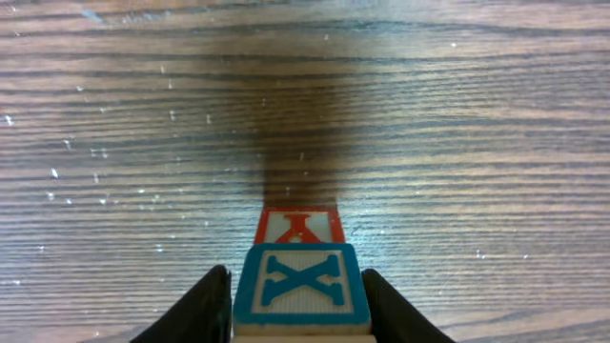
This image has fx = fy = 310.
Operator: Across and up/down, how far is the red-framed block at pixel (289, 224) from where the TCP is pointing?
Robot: 0.2 inches left; 0.3 inches up
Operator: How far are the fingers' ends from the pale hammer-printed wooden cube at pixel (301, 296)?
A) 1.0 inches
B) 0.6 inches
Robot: A
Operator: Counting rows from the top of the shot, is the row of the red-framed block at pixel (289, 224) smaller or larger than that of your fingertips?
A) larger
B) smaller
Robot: B
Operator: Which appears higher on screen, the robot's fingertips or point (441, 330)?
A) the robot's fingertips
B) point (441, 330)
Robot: A
